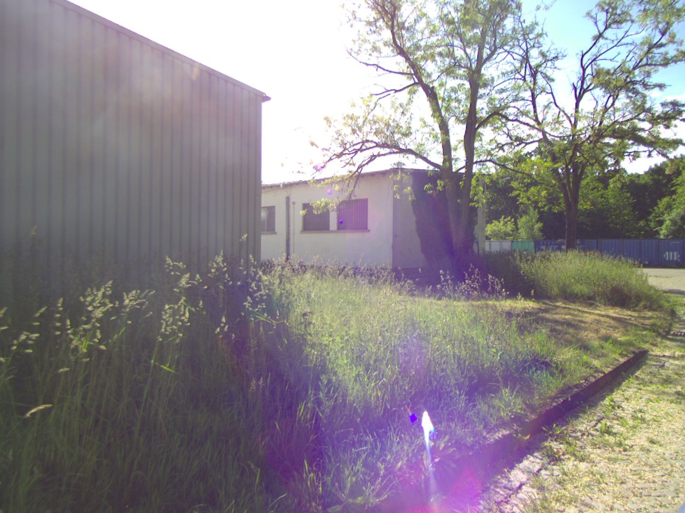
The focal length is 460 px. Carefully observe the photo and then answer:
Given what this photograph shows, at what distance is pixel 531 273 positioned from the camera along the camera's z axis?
585 inches

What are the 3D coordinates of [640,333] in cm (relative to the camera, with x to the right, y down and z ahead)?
(543, 136, 831)

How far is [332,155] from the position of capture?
645 inches

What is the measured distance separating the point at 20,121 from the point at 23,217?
1.22 meters

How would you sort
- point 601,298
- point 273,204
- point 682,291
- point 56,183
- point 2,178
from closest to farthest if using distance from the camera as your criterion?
point 2,178 < point 56,183 < point 601,298 < point 682,291 < point 273,204

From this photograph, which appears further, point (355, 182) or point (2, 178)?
point (355, 182)

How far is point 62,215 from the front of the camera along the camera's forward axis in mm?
6647

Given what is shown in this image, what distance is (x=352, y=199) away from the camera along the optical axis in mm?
20584

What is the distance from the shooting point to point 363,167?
18240 millimetres

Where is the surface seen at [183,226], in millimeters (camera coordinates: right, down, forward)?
(-2785, -502, 8090)

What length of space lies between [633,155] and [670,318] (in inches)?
728

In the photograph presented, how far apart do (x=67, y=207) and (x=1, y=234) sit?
0.87m

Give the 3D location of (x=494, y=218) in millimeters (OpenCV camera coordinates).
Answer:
(22859, -5535, 68392)

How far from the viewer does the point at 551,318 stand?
9188mm

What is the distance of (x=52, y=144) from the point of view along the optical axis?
6503mm

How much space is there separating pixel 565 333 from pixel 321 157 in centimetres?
1082

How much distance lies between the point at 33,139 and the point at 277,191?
17468mm

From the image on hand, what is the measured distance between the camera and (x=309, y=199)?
72.7 feet

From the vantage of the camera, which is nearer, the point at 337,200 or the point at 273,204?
the point at 337,200

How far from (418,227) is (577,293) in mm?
8194

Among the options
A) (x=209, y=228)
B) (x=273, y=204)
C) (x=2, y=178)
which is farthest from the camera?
(x=273, y=204)

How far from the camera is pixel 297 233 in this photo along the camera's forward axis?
74.6ft

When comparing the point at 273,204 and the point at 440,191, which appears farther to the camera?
the point at 273,204
